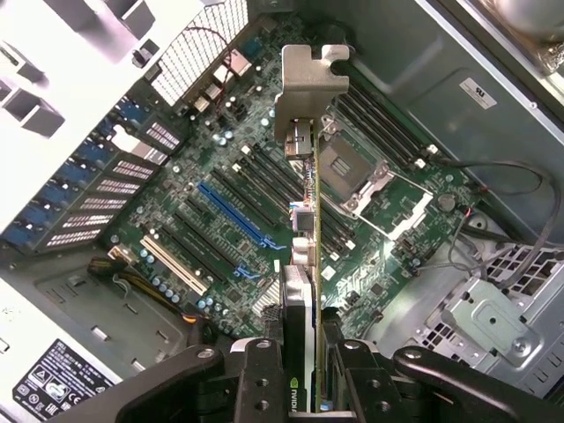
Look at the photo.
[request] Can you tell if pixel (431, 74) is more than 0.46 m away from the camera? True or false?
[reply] false
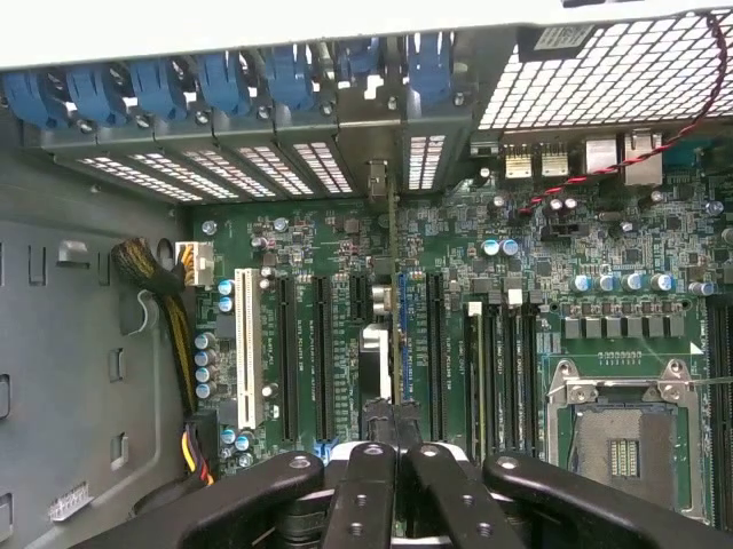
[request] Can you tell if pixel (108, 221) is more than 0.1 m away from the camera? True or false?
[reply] true
